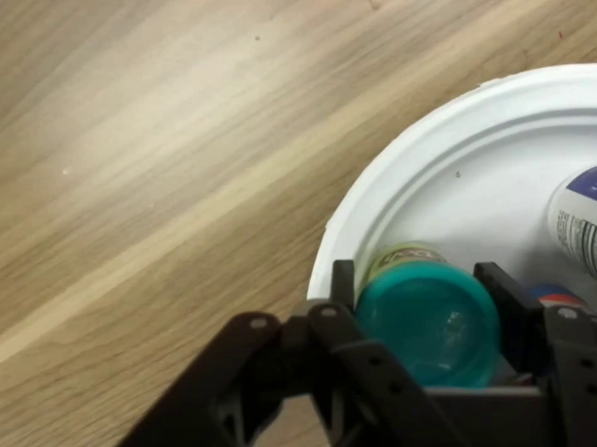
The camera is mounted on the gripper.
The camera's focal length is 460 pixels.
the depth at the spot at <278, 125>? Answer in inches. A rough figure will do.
About 8 in.
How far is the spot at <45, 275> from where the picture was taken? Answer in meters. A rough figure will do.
It's about 0.23 m away.
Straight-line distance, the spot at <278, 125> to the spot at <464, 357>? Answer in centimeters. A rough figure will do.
~12 cm
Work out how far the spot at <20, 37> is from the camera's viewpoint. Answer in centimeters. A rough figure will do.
That's 21 cm.
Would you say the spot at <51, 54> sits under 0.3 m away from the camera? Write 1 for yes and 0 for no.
1
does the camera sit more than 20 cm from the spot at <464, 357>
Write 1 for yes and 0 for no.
0
